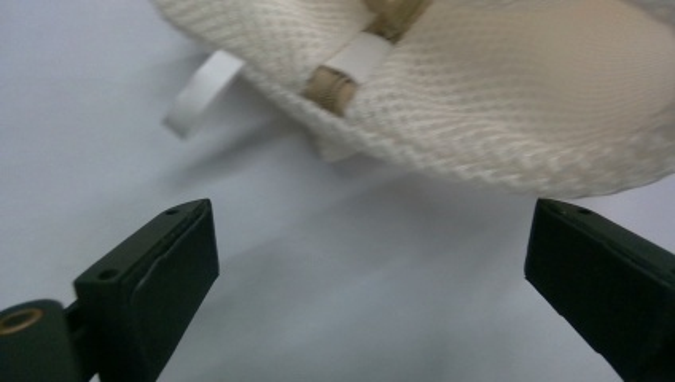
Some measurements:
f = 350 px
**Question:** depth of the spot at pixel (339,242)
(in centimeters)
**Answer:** I'd say 14.4 cm.

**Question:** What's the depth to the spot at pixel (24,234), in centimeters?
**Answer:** Looks like 12.5 cm.

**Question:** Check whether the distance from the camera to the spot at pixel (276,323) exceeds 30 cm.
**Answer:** no

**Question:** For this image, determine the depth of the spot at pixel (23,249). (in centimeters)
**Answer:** That's 12.4 cm.

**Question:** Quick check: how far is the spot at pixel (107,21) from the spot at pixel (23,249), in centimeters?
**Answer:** The distance is about 10.8 cm.

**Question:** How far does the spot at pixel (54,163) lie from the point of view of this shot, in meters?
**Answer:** I'd say 0.136 m.

